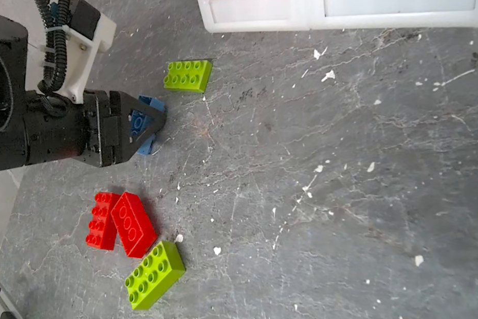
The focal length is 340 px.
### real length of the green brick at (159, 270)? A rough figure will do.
approx. 7 centimetres

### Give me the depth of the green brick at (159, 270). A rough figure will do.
approx. 32 centimetres

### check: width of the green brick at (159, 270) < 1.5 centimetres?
no

